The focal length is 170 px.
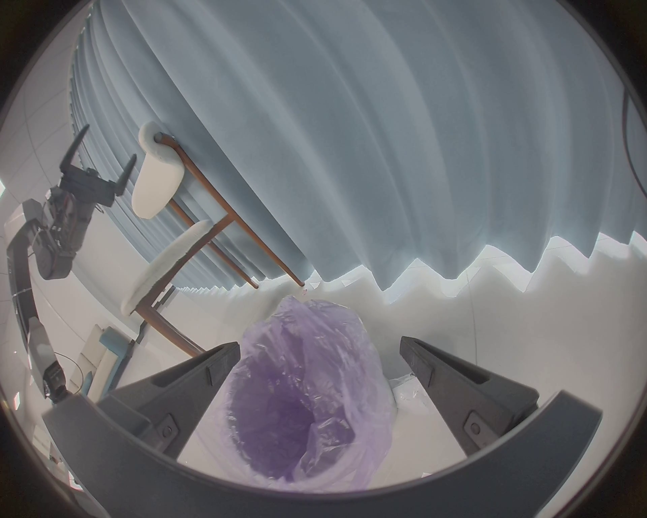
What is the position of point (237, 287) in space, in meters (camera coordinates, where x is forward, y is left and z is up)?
(1.050, 0.544, -0.178)

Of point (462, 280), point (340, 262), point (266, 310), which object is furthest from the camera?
point (266, 310)

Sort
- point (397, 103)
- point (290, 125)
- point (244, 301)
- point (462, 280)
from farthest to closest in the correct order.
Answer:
point (244, 301) → point (462, 280) → point (290, 125) → point (397, 103)

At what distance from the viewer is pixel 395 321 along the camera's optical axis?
1.341 feet

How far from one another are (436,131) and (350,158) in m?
0.15

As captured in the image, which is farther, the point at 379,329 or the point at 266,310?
the point at 266,310

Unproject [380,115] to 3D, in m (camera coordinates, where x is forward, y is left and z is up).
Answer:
(0.232, -0.097, 0.236)

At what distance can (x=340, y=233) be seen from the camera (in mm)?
505

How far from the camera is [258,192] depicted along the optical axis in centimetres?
40.7

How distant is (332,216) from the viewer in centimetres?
47.2

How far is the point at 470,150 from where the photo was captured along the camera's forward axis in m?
0.21

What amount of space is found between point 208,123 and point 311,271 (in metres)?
0.57

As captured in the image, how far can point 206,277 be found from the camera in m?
1.12

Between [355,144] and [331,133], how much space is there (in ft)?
0.17

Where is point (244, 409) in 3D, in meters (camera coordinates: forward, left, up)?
(0.183, 0.107, -0.206)

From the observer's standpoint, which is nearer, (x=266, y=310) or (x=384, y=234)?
(x=384, y=234)

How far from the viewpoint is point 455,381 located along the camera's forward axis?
1.89 inches

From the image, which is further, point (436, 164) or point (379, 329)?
point (379, 329)

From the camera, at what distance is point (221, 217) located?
0.62 meters

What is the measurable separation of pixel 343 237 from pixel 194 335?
44.75 inches

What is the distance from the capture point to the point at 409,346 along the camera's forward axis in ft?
0.28

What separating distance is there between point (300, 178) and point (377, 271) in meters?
0.29

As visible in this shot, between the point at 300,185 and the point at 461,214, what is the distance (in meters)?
0.36
